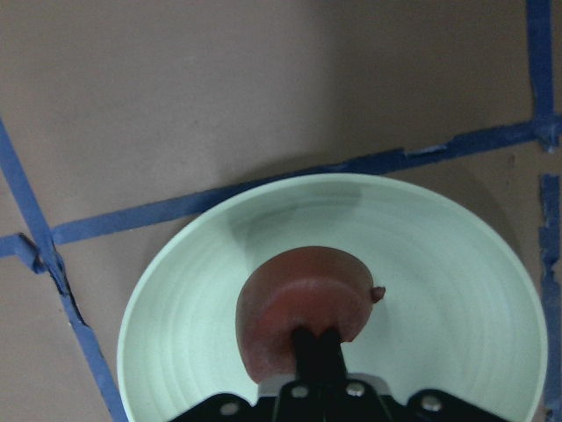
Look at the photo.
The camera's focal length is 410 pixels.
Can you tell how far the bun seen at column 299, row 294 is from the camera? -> 15.2 cm
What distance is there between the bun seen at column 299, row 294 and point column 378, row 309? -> 7.0 cm
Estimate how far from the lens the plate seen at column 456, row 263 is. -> 19.0 cm
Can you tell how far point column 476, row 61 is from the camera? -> 17.4 cm
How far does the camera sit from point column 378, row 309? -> 20.5 cm
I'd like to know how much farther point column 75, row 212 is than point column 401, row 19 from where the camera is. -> 2.7 cm
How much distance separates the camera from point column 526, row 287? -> 17.9 cm
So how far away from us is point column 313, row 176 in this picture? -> 16.4 cm
